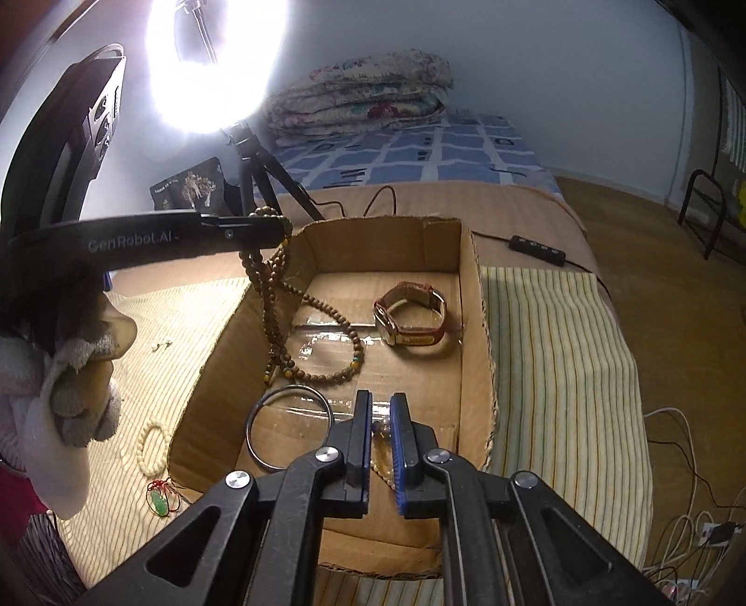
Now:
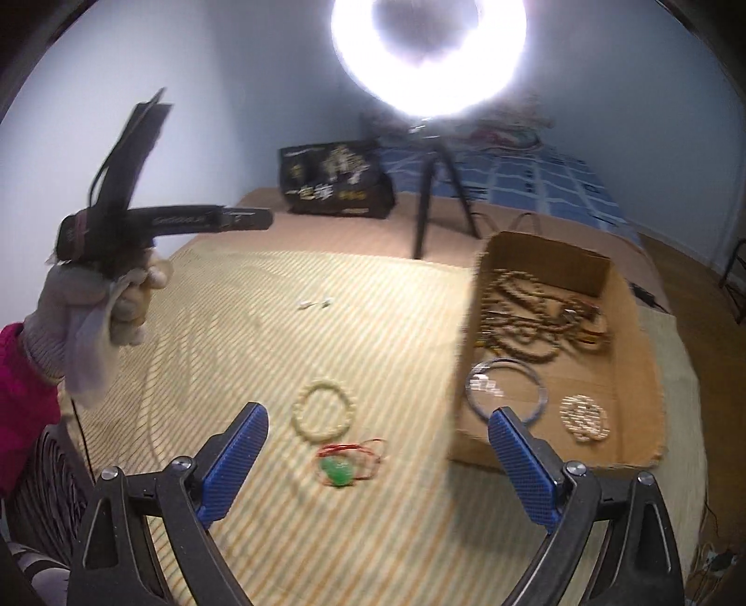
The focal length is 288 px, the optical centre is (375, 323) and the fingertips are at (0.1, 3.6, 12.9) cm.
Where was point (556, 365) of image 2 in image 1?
[367, 383]
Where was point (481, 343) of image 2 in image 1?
[271, 369]
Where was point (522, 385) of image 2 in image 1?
[309, 416]
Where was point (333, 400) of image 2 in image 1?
[159, 438]
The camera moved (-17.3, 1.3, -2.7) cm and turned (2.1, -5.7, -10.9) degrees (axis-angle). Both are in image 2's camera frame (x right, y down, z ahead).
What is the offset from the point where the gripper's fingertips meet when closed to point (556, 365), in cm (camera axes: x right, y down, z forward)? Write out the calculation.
In image 1: (367, 383)
Lens distortion: too large to triangulate
Depth by eye ≈ 23.8 cm
Right of the camera ≈ 17.5 cm
Down from the camera ≈ 4.1 cm
From the fingertips = (right, down, depth) - fingertips = (17.5, 4.1, 23.8) - (0.1, 3.6, 12.9) = (17.4, 0.5, 10.9) cm
Would the fingertips close on that exact spot? no
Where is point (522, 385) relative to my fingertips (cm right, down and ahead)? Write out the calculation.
In image 1: (309, 416)
Lens distortion: too large to triangulate
Depth by eye ≈ 22.8 cm
Right of the camera ≈ 13.1 cm
Down from the camera ≈ 5.6 cm
From the fingertips = (right, down, depth) - fingertips = (13.1, 5.6, 22.8) - (0.1, 3.6, 12.9) = (13.0, 2.0, 9.9) cm
Would the fingertips close on that exact spot? no
